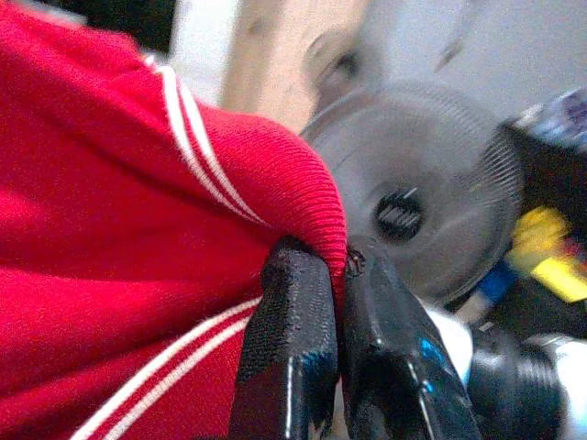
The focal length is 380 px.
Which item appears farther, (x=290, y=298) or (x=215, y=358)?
(x=215, y=358)

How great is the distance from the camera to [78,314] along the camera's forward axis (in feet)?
0.323

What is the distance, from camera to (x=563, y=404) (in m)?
0.174

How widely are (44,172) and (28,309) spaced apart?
0.128ft

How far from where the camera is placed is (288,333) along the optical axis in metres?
0.060

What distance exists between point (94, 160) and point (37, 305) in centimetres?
4.2

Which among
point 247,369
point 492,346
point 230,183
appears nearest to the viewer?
point 247,369

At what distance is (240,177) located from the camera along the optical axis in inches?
3.34

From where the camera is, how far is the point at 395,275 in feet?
0.243

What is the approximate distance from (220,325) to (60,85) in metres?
0.075

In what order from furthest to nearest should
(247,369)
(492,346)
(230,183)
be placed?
(492,346)
(230,183)
(247,369)

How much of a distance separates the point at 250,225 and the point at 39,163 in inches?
2.56

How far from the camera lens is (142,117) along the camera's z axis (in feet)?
0.303

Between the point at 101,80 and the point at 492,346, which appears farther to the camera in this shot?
the point at 492,346

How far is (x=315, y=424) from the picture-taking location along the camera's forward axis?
0.058 m

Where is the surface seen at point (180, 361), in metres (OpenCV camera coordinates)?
(-0.028, 0.034, 0.091)

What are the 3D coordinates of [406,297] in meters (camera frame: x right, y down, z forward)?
(0.021, 0.014, 0.069)

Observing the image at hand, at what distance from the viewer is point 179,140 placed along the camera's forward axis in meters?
0.089

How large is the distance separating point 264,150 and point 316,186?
0.58 inches

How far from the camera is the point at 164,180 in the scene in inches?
4.01

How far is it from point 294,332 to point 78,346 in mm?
67

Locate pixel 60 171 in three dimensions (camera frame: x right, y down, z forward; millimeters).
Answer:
(-68, -14, 108)

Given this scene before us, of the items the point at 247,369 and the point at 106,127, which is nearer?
the point at 247,369
